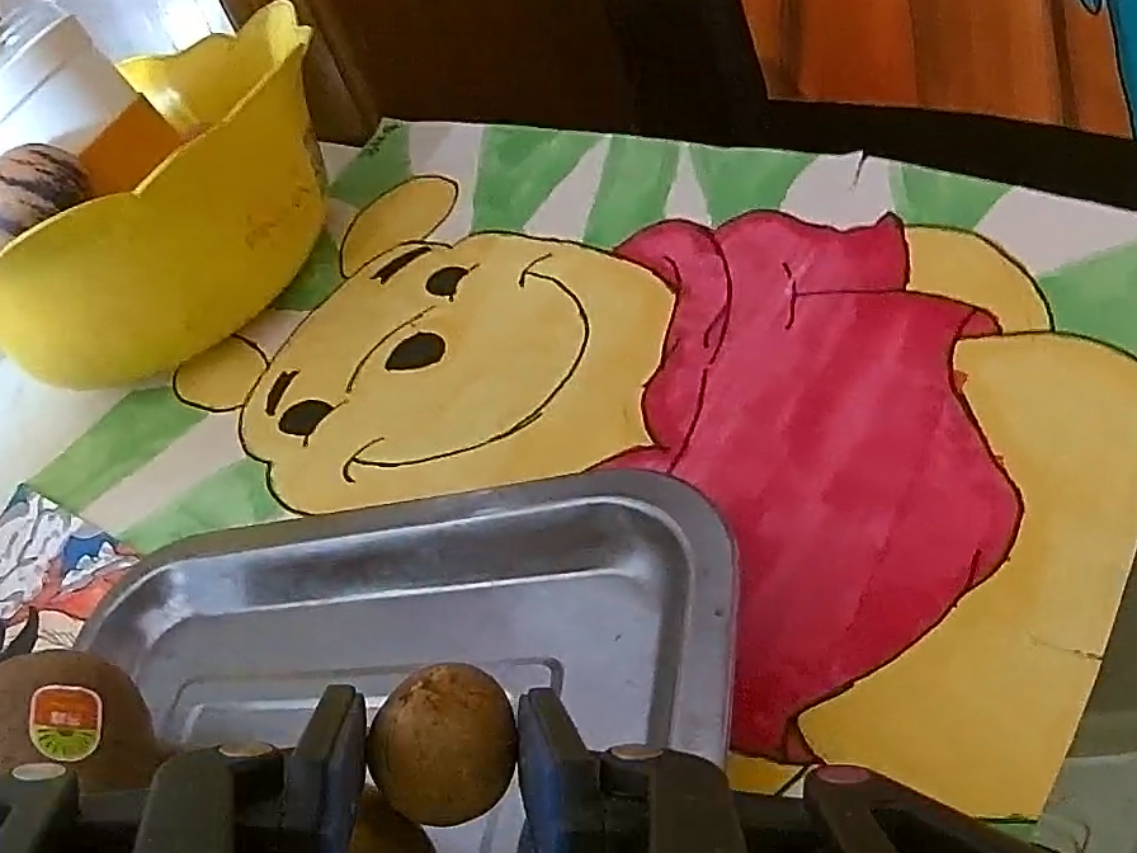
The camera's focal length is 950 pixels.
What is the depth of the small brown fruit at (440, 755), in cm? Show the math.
True span ≈ 2.4 cm
Edges: (440, 663), (440, 826)
Span in pixels = 826 − 663 = 163 px
Depth = focal length × true span / span in pixels = 950 × 2.4 / 163 = 14.0 cm
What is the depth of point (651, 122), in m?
0.638
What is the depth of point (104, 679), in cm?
23.0
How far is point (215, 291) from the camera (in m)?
0.361
